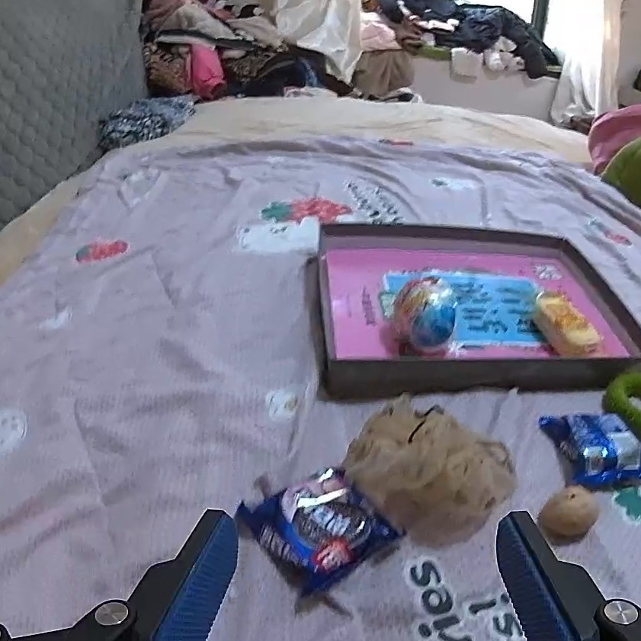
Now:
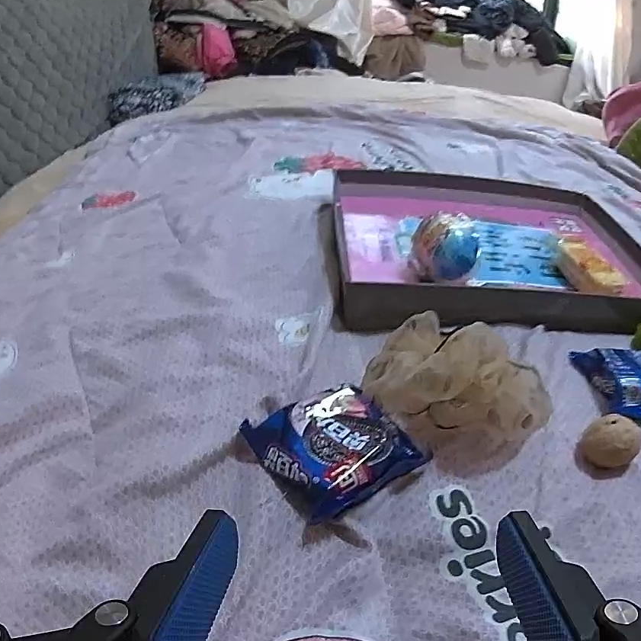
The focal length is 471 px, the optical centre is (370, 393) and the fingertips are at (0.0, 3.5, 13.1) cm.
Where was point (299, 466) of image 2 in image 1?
[290, 548]
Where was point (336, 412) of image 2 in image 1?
[321, 500]
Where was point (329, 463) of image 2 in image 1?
[315, 547]
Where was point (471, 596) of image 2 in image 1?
out of view
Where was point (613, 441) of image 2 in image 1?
[570, 516]
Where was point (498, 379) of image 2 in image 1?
[465, 469]
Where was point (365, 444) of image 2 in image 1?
[347, 527]
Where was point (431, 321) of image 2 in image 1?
[406, 407]
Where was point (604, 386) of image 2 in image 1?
[571, 452]
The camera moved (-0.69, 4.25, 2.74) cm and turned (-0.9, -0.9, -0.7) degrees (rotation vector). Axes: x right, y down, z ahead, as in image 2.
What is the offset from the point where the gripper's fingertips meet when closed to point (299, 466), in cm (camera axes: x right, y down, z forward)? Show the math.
In image 1: (290, 548)
Lens distortion: too large to triangulate
Depth by eye ≈ 20.0 cm
Right of the camera = (x - centre x) * depth / focal length = (299 - 370) * 20.0 / 471 = -3.0 cm
Down from the camera = (y - centre y) * depth / focal length = (466 - 393) * 20.0 / 471 = 3.1 cm
Offset = (right, down, depth) - fingertips = (-3.0, 3.1, 20.0) - (0.0, 3.5, 13.1) = (-3.0, -0.4, 6.9) cm
Between the fingers? no
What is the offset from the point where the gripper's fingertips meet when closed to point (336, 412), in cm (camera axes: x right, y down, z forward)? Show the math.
In image 1: (321, 500)
Lens distortion: small
With the camera's turn undone = (321, 500) rotated by (0.9, 0.9, 0.7) degrees = (327, 492)
Shift in y = 492 - 412 = 80 px
Pixels from centre = 492 - 393 = 99 px
Depth = (focal length * move down - pixels from centre * move ahead) / shift = (471 * 4.25 - 99 * 2.74) / 80 = (2001.75 - 271.26) / 80 = 1730.49 / 80 = 21.6 cm
Right of the camera = (x - centre x) * depth / focal length = (336 - 370) * 21.6 / 471 = -1.6 cm
Down from the camera = (y - centre y) * depth / focal length = (412 - 393) * 21.6 / 471 = 0.9 cm
Offset = (right, down, depth) - fingertips = (-1.6, 0.9, 21.6) - (0.0, 3.5, 13.1) = (-1.6, -2.6, 8.5) cm
Between the fingers? no
